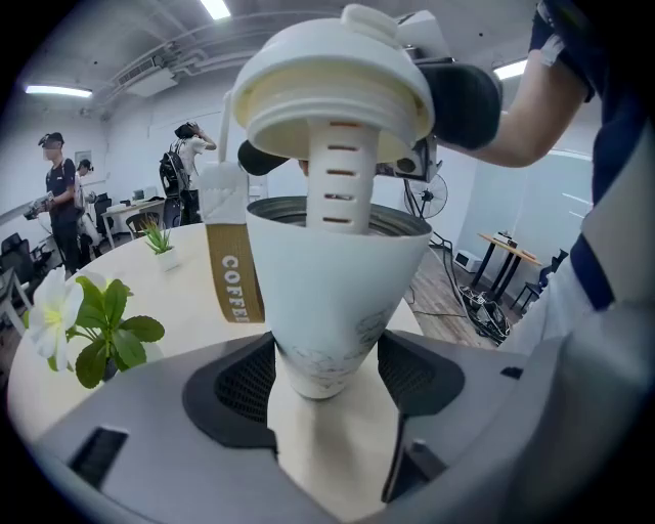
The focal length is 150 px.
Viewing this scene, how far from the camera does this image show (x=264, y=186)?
212.6 centimetres

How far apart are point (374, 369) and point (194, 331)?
0.784 feet

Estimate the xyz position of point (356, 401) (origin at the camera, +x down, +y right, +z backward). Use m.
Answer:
(0.143, 0.030, -0.121)

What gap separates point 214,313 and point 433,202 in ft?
9.702

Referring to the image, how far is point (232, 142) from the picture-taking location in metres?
1.847

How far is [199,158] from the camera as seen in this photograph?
182.0cm

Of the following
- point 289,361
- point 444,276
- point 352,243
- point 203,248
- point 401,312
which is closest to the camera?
point 352,243

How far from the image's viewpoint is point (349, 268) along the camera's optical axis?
0.038 metres

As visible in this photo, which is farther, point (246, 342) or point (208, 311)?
point (208, 311)

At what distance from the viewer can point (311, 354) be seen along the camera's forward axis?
0.064 meters

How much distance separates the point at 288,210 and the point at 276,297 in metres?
0.054

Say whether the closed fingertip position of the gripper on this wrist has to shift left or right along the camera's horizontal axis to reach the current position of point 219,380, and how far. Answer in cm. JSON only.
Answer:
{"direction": "left", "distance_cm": 4.4}

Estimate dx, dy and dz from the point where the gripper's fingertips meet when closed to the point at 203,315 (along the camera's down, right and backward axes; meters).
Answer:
(0.032, -0.195, -0.080)

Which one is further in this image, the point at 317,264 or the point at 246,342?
the point at 246,342

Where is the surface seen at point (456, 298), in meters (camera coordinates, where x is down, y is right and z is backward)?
(0.468, 1.548, -1.492)

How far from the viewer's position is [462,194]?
8.149 ft

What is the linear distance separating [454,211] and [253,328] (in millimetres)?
3864

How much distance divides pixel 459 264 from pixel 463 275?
0.444 metres

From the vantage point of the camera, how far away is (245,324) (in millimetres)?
193

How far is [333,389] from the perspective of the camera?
94 millimetres

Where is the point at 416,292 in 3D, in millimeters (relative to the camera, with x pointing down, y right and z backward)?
(369, 992, -1562)

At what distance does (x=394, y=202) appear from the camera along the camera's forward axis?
2548mm

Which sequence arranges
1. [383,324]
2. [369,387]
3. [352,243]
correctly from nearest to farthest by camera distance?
1. [352,243]
2. [383,324]
3. [369,387]

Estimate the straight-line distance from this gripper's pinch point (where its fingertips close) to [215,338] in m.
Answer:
0.170

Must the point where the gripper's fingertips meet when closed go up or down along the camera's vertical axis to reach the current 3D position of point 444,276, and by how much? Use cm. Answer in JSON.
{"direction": "down", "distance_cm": 20.6}

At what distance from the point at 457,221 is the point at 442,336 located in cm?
292.5
